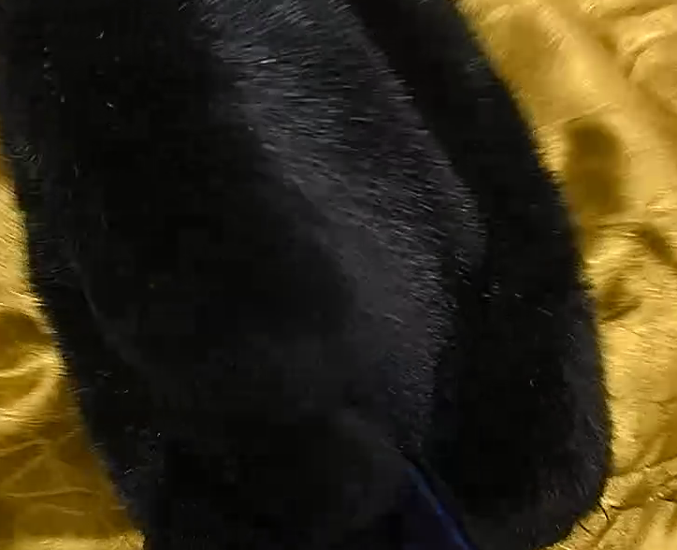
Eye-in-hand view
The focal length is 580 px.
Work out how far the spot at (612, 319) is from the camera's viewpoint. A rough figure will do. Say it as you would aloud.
Fifteen centimetres

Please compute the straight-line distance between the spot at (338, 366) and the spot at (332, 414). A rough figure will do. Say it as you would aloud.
One centimetre

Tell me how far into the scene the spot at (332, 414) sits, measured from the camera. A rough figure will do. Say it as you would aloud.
Ten centimetres

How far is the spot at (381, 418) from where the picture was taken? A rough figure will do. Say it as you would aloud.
Ten centimetres

